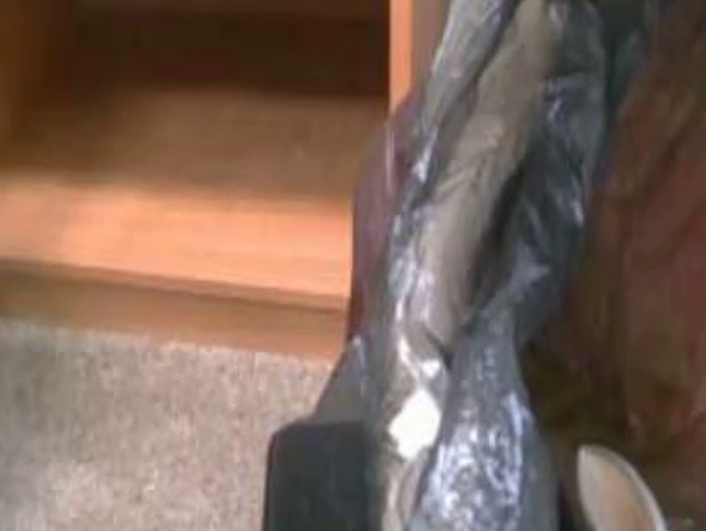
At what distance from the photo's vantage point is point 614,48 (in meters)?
0.144

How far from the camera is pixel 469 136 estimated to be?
135mm

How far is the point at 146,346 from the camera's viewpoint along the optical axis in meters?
0.742

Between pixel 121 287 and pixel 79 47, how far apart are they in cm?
26.3

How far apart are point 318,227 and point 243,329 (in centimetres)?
9.2

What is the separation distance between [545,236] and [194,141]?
0.687 meters

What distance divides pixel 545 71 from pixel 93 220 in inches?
25.40

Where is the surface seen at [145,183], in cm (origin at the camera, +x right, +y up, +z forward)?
(-18.8, 5.5, 75.9)

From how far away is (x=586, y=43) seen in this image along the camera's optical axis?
141 mm

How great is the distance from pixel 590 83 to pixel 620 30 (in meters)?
0.010

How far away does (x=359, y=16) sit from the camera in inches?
35.47

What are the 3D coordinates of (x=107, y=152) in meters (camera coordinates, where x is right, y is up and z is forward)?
(-0.229, 0.078, 0.782)

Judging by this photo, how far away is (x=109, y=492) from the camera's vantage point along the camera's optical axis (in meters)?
0.653

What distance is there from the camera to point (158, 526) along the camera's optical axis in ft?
2.078

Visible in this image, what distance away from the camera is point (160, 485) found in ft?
2.153

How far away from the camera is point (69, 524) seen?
636 mm

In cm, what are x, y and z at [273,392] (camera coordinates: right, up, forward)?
(-6.7, -8.2, 70.8)
